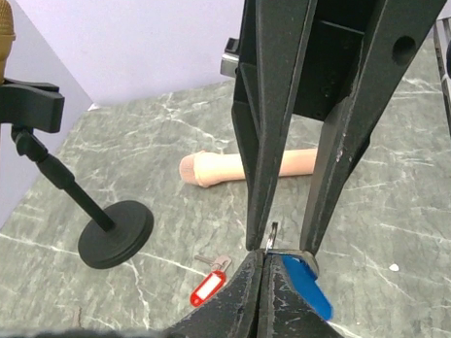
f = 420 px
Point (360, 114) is 10.9 inches above the work surface.
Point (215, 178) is 0.7 inches above the work surface.
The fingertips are 9.9 inches off the work surface.
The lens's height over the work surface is 14.4 inches.
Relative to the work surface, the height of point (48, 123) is 7.4 inches.
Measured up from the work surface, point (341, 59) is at 10.9 inches.
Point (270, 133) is 11.1 inches above the work surface.
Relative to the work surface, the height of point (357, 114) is 10.9 inches.
